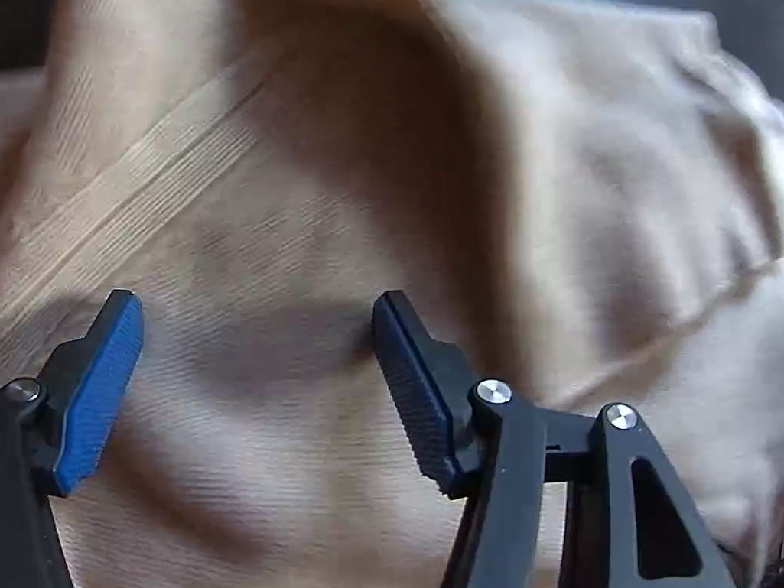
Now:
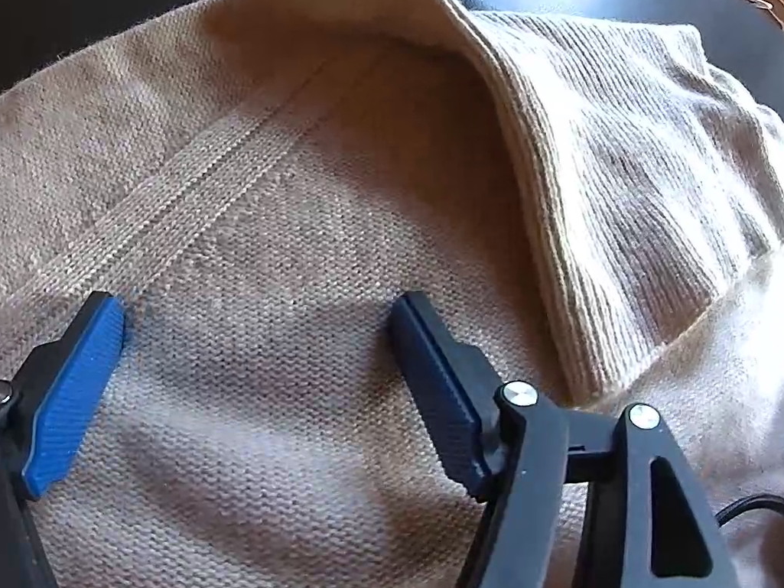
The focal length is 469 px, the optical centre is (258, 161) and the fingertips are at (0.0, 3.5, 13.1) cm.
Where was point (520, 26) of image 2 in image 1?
[505, 13]
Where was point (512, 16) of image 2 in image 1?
[498, 0]
